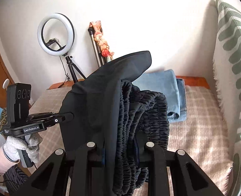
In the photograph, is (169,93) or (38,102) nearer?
(169,93)

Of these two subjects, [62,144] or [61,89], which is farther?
[61,89]

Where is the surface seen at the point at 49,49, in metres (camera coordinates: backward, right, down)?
(-0.445, -0.390, -0.270)

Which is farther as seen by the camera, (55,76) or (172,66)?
(55,76)

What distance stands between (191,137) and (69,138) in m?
0.313

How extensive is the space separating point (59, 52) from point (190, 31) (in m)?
0.625

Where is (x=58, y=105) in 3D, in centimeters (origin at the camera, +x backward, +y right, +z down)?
(-51.0, -34.3, 4.3)

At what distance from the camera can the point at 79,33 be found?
440 millimetres

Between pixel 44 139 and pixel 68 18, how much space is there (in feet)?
1.806

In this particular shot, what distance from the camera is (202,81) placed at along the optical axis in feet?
1.270

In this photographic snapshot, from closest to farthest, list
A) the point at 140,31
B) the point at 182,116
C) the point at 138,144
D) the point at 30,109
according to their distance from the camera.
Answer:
the point at 138,144 → the point at 182,116 → the point at 140,31 → the point at 30,109

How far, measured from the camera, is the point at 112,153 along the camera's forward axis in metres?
0.087

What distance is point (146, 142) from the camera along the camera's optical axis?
0.267 ft

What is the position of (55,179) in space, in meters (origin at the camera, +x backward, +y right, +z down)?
(-0.038, -0.036, 0.046)

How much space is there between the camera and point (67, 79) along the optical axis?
2.196 feet

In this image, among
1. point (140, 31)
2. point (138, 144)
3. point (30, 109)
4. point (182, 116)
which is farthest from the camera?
point (30, 109)

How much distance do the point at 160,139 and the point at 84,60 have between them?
57.5cm

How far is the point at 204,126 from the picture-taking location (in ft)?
0.792

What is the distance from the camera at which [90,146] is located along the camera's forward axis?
7.3 centimetres

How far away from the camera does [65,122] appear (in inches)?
8.04

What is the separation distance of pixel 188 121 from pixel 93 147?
1.026 ft

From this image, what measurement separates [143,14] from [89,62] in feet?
1.242

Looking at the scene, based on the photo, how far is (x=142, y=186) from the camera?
18.2cm
